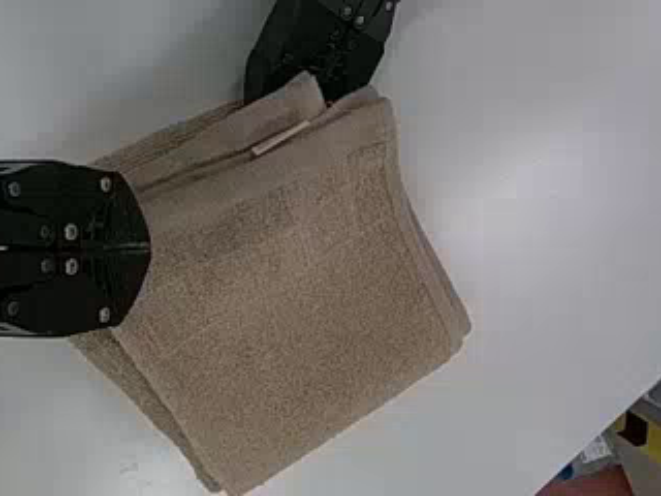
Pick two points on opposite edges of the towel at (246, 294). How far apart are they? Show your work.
Actual size: about 18.8 cm
Opposite edges: (88, 358), (418, 226)
Apparent size = sqrt((418 - 88)^2 + (358 - 226)^2) = 355 px
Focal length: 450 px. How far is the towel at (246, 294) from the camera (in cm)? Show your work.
Depth = focal length * actual size / apparent size = 450 * 18.8 / 355 = 23.8 cm
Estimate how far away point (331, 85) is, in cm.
21.6
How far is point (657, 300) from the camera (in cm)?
41.9
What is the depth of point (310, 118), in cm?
20.8
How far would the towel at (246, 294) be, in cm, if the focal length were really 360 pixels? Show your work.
Depth = focal length * actual size / apparent size = 360 * 18.8 / 355 = 19.1 cm
